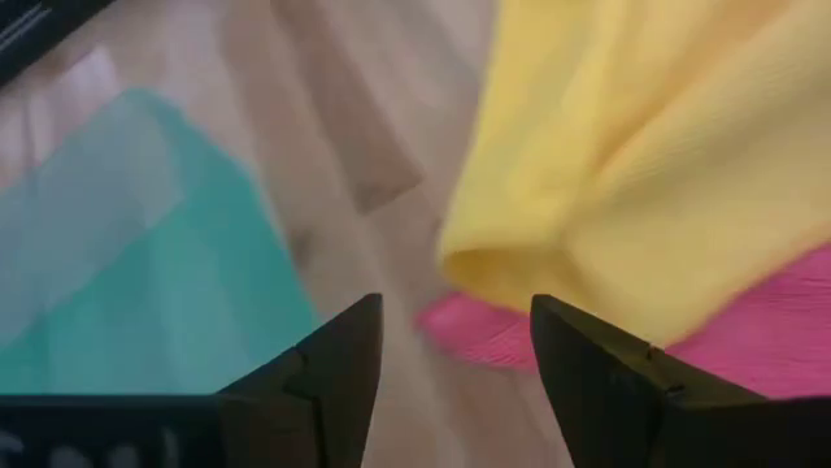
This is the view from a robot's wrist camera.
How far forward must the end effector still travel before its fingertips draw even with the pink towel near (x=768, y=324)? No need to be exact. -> approximately 3 centimetres
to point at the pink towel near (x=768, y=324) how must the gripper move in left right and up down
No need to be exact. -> right: 11 centimetres, down: 2 centimetres
